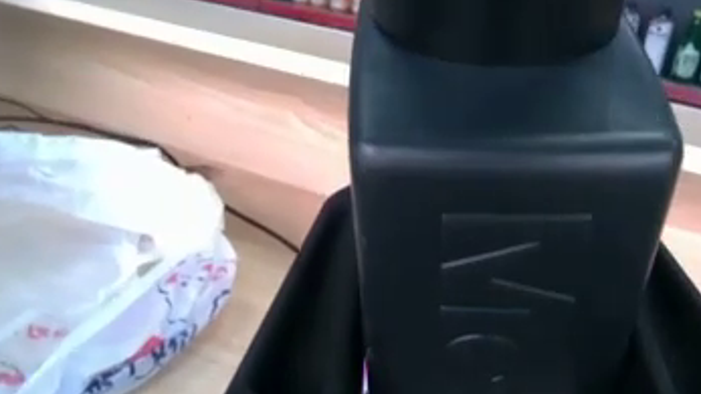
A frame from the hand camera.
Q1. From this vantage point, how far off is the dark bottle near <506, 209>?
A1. approx. 6.8 cm

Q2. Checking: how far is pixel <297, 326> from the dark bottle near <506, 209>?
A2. approx. 3.7 cm

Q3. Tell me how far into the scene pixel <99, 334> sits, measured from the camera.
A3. approx. 38.9 cm

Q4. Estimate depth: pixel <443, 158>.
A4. approx. 6.6 cm

